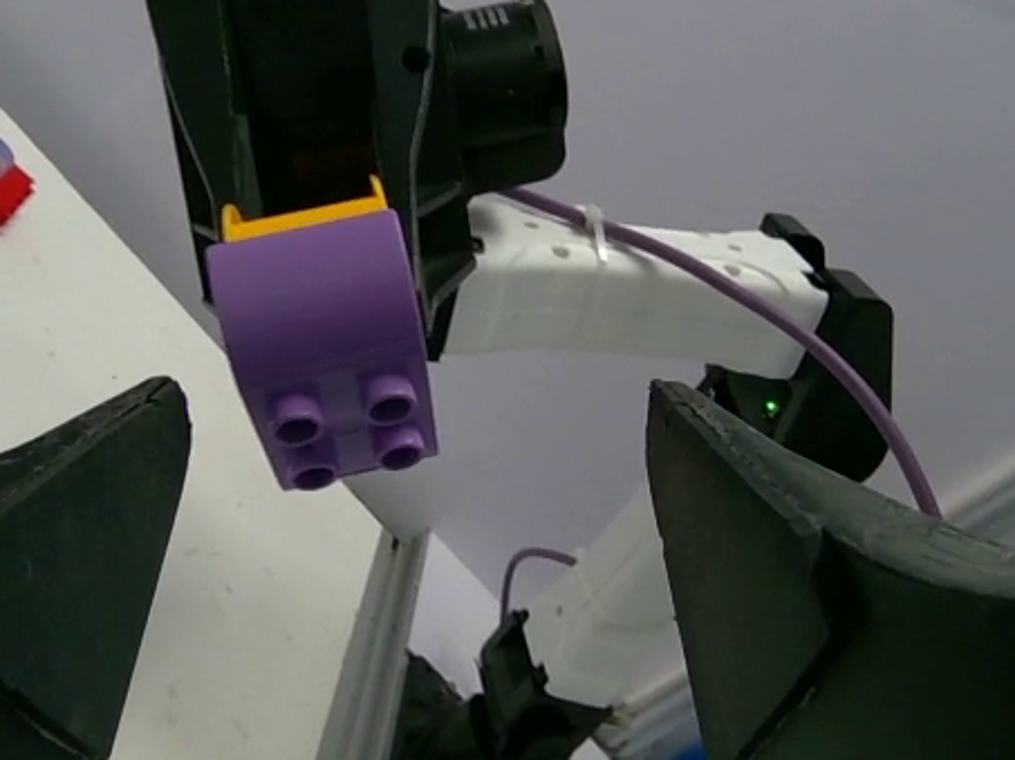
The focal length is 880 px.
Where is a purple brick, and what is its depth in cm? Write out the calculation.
Pixel: (323, 344)
Edge pixels: (233, 373), (422, 334)
Size in pixels = √((422 - 233)² + (373 - 334)²) = 193 px
Real size ≈ 3.1 cm
Distance from the camera = focal length × real size / size in pixels = 880 × 3.1 / 193 = 14.1 cm
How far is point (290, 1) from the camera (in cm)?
25.3
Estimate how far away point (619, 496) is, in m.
0.862
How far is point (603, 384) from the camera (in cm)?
83.3
